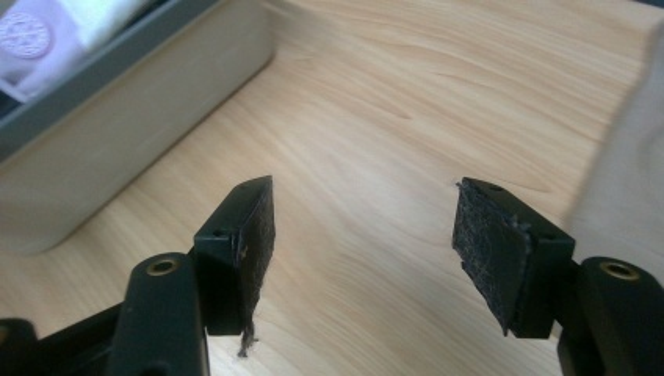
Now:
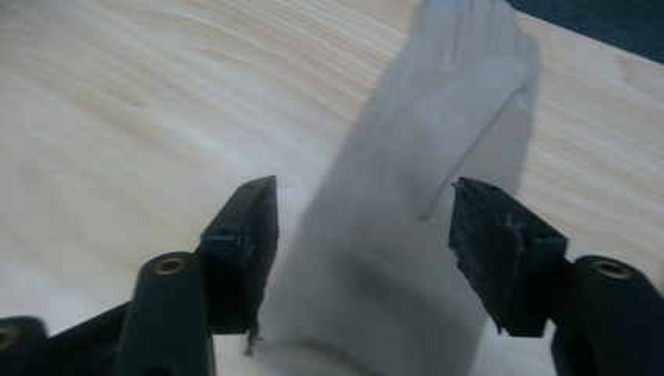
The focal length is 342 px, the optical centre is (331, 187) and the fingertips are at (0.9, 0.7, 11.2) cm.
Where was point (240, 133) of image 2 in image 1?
[495, 145]
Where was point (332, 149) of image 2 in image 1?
[581, 163]
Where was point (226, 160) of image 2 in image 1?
[488, 166]
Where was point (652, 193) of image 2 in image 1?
out of view
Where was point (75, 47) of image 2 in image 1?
[346, 72]
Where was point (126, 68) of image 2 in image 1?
[388, 88]
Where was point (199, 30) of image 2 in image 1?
[443, 59]
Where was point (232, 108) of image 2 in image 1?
[484, 124]
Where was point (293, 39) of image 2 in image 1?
[528, 68]
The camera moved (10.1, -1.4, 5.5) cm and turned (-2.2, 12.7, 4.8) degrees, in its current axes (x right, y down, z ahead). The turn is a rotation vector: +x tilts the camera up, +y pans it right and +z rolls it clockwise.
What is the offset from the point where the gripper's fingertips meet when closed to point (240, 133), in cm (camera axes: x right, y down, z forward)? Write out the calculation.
In image 1: (495, 145)
Lens distortion: small
With the camera's turn undone = (495, 145) rotated by (2.2, -12.7, -4.8) degrees = (406, 126)
Parallax in x = 406 - 240 = 166 px
Pixels from centre = 406 - 331 = 75 px
Depth = (focal length * move right - pixels from centre * move ahead) / parallax = (342 * 10.1 - 75 * 5.5) / 166 = (3454.2 - 412.5) / 166 = 3041.7 / 166 = 18.3 cm
Right of the camera = (x - centre x) * depth / focal length = (240 - 331) * 18.3 / 342 = -4.9 cm
Down from the camera = (y - centre y) * depth / focal length = (133 - 187) * 18.3 / 342 = -2.9 cm
From the fingertips = (right, down, depth) - fingertips = (-4.9, -2.9, 18.3) - (0.9, 0.7, 11.2) = (-5.8, -3.6, 7.1) cm
Would the fingertips close on that exact spot? no
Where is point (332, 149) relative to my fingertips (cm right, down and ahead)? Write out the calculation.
In image 1: (581, 163)
Lens distortion: small
With the camera's turn undone = (581, 163) rotated by (2.2, -12.7, -4.8) degrees = (477, 138)
Parallax in x = 477 - 332 = 145 px
Pixels from centre = 477 - 331 = 146 px
Depth = (focal length * move right - pixels from centre * move ahead) / parallax = (342 * 10.1 - 146 * 5.5) / 145 = (3454.2 - 803) / 145 = 2651.2 / 145 = 18.3 cm
Right of the camera = (x - centre x) * depth / focal length = (332 - 331) * 18.3 / 342 = 0.1 cm
Down from the camera = (y - centre y) * depth / focal length = (149 - 187) * 18.3 / 342 = -2.0 cm
From the fingertips = (right, down, depth) - fingertips = (0.1, -2.0, 18.3) - (0.9, 0.7, 11.2) = (-0.8, -2.7, 7.1) cm
Would the fingertips close on that exact spot? no
